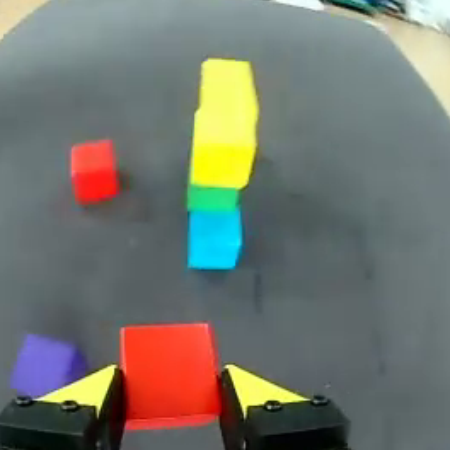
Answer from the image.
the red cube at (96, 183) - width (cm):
3.2
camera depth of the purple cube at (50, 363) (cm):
16.6
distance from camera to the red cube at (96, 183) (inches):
10.0
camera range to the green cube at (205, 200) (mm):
217
